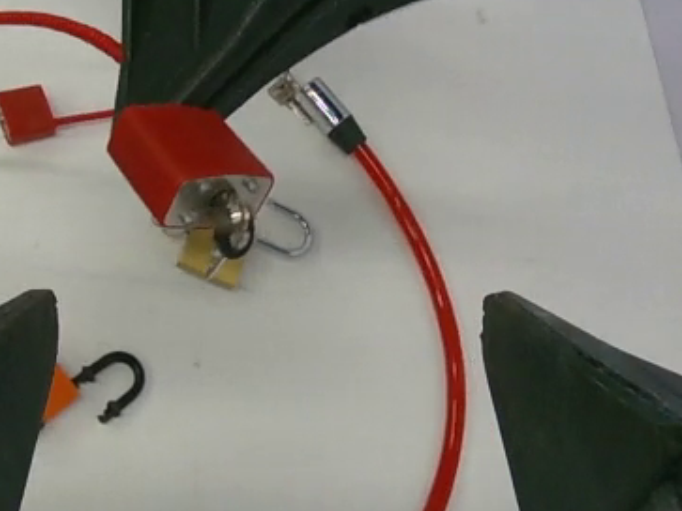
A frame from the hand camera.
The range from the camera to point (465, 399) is 21 inches.
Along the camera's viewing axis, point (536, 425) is 5 inches out.
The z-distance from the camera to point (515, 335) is 5 inches.
